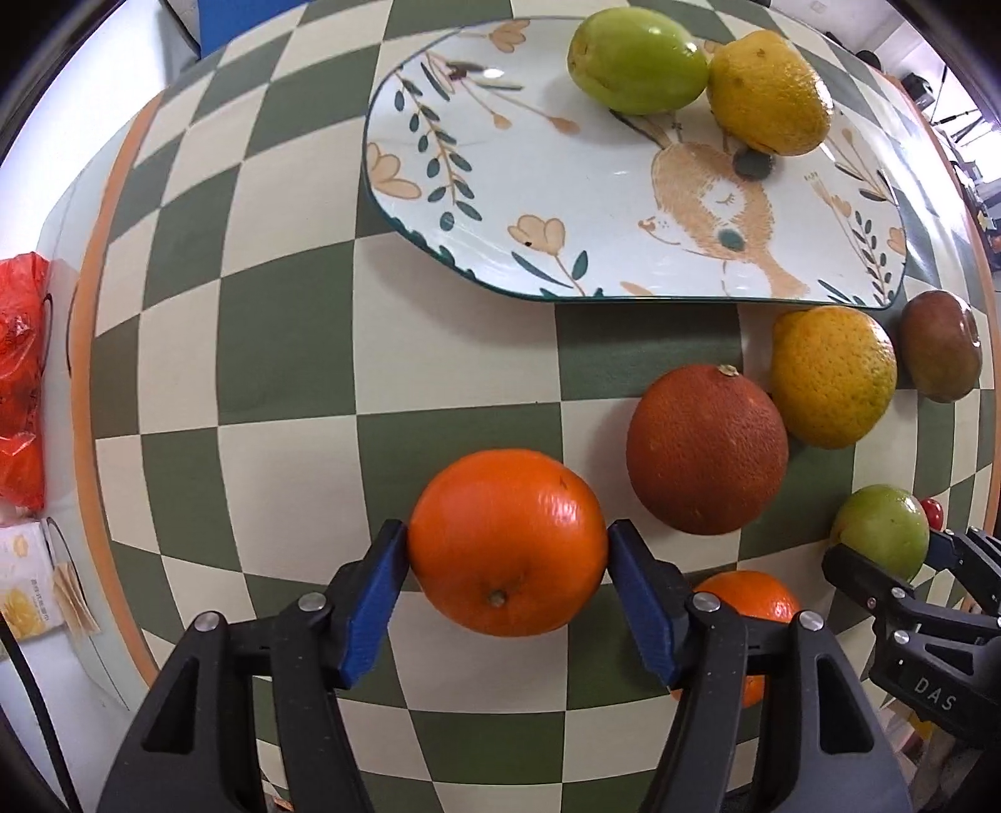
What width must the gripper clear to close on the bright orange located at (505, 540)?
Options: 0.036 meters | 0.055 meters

0.055 meters

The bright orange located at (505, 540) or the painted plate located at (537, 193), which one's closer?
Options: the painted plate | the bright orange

the bright orange

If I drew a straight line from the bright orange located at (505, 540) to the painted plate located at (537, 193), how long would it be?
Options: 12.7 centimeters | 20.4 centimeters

12.7 centimeters

